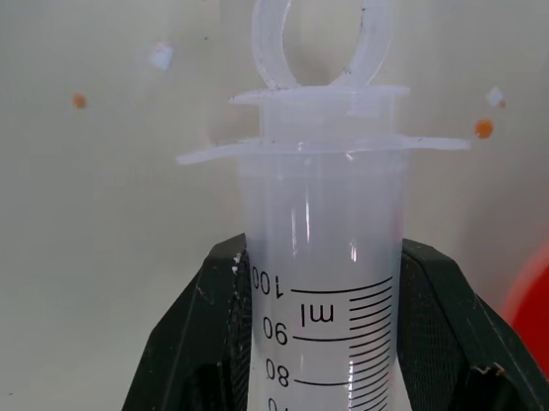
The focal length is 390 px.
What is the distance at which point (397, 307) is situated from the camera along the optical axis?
0.085 metres

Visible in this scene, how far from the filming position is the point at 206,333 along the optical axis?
0.064m

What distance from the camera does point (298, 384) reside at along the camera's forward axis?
3.32 inches

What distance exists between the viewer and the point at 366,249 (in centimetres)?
7.8

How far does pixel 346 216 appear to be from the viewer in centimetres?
7.6

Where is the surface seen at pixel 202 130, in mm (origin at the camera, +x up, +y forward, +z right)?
(19, 101, -19)

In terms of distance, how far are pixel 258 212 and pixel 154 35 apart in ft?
0.180

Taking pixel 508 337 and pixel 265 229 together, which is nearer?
pixel 508 337

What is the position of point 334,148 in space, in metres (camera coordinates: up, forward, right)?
(0.011, 0.075, 0.012)

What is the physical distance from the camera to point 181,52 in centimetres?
10.0

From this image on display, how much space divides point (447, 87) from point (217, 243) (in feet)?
0.261

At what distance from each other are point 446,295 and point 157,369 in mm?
52

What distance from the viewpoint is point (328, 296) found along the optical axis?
7.9cm

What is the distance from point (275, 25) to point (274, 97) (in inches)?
0.64

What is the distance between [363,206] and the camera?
7.6 centimetres

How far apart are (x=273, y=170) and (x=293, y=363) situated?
0.140 feet

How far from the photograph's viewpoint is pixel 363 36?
0.265 ft

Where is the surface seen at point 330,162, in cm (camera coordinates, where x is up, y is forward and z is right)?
(0.8, 7.5, 1.1)

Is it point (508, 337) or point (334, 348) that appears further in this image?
point (334, 348)

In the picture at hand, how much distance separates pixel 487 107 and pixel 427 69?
0.085 feet
